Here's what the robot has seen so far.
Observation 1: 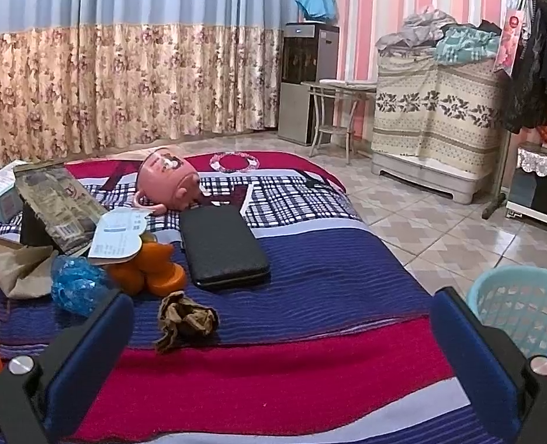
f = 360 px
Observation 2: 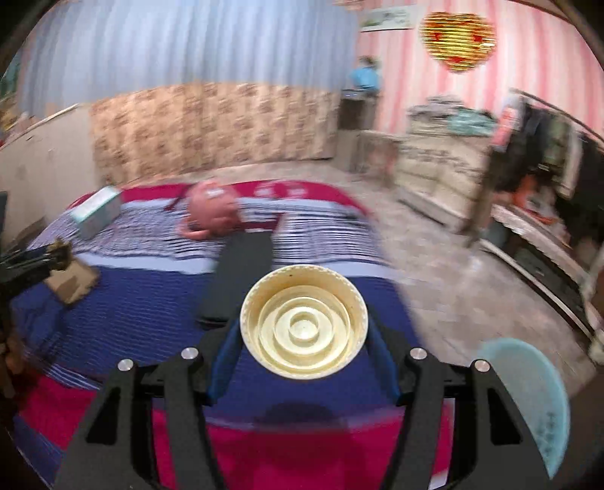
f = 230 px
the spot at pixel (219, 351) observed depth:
7.4 centimeters.
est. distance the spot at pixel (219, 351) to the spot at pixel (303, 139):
290.7 centimeters.
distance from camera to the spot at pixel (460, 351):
73.3 centimeters.
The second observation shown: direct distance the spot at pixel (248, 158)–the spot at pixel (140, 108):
136.4 centimeters.
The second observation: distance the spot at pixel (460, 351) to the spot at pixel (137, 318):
105.6 centimeters.
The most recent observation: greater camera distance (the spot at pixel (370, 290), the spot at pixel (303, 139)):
The spot at pixel (303, 139).
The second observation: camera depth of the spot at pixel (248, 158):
246.3 centimeters.
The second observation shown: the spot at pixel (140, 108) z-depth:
148.3 centimeters.
